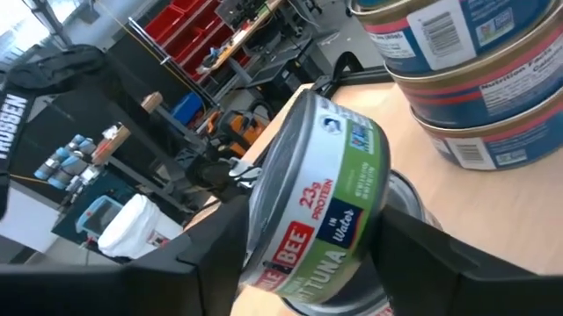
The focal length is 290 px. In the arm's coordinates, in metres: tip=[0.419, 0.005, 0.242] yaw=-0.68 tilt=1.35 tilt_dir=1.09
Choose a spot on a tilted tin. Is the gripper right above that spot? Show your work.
Tilted tin: pixel (321, 202)
Where the gripper would land: (310, 208)
Offset right in the picture ≈ 0.014 m
Offset up in the picture ≈ -0.016 m (measured in the arm's xy plane; from this camera angle, the point appears above the landing spot)
Picture right, in the arm's axes = (cos(yaw), sin(yaw)) = (cos(-0.68), sin(-0.68)) = (0.778, -0.629)
Picture up, in the arm's axes = (-sin(yaw), cos(yaw)) = (0.629, 0.778)
Move = offset right × picture right + offset up × picture up = 0.014 × (0.778, -0.629) + (-0.016) × (0.629, 0.778) = (0.001, -0.021) m
New position = tip + move = (0.419, 0.005) + (0.001, -0.021) = (0.420, -0.016) m
Distance to move = √(0.001² + (-0.021)²) = 0.021 m
Lined up (within 0.02 m)? 0.021 ≥ 0.02, so no
